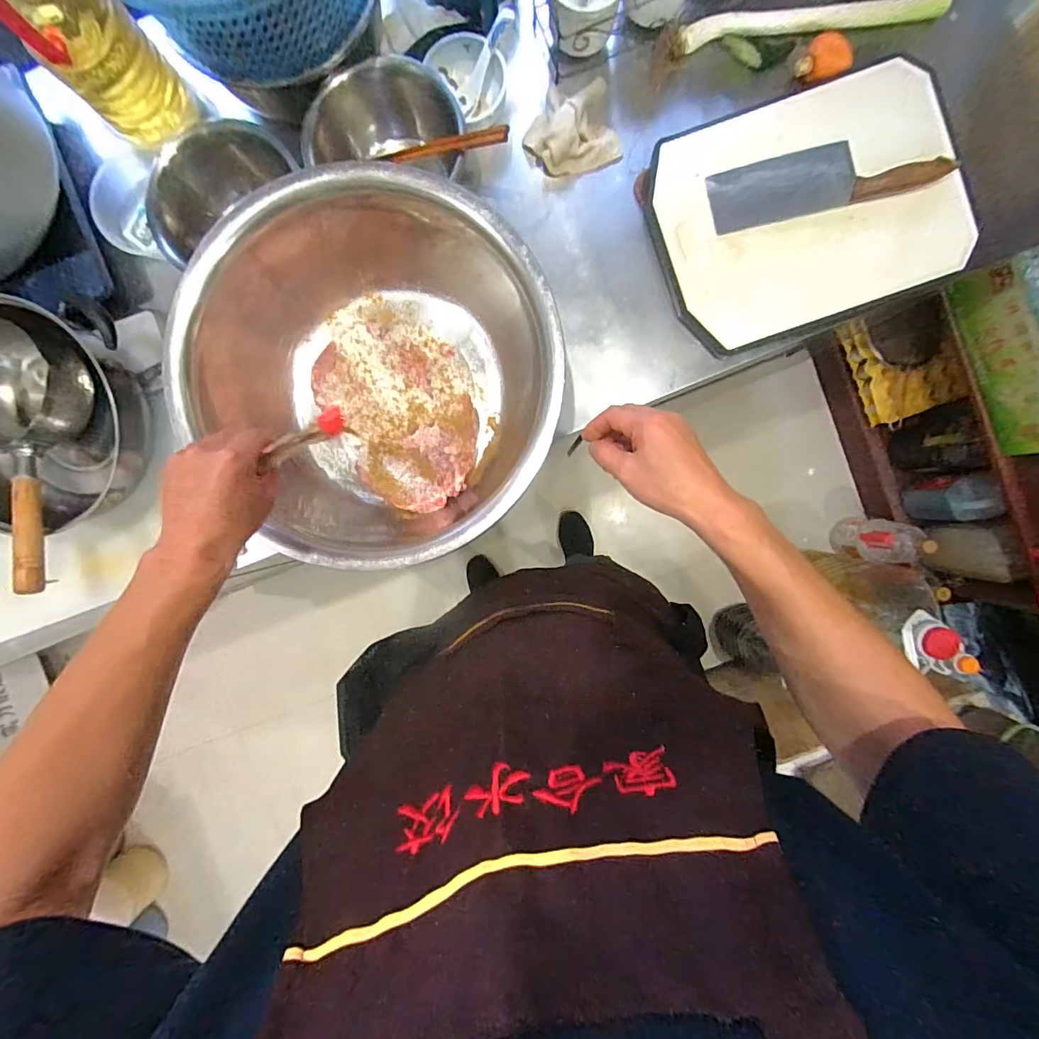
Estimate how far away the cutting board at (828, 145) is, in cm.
62.4
